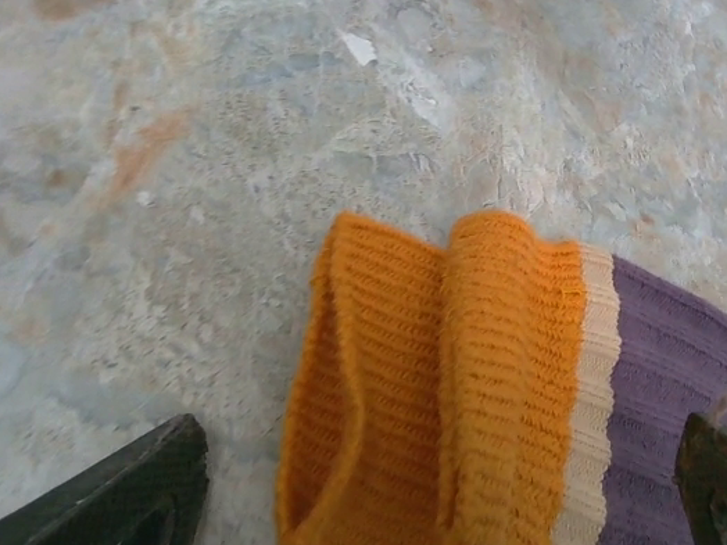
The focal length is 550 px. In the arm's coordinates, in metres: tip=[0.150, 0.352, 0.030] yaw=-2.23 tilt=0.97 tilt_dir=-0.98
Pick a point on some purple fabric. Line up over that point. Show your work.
Purple fabric: pixel (688, 351)
Spot straight below the gripper: (412, 452)
Offset right in the image ≈ 0.084 m
Offset up in the image ≈ 0.029 m
Image right, in the arm's axes = (cos(yaw), sin(yaw)) = (cos(-2.23), sin(-2.23)) = (-0.612, -0.790)
Image up, in the arm's axes = (-sin(yaw), cos(yaw)) = (0.790, -0.612)
Move = offset right * image right + offset up * image up = 0.084 * (-0.612, -0.790) + 0.029 * (0.790, -0.612) = (-0.028, -0.084) m
Target = tip + move = (0.150, 0.352) + (-0.028, -0.084) = (0.122, 0.268) m
Length of the move = sqrt((-0.028)^2 + (-0.084)^2) = 0.089 m
Lined up before moving (within 0.02 m)? 0.089 >= 0.02, so no
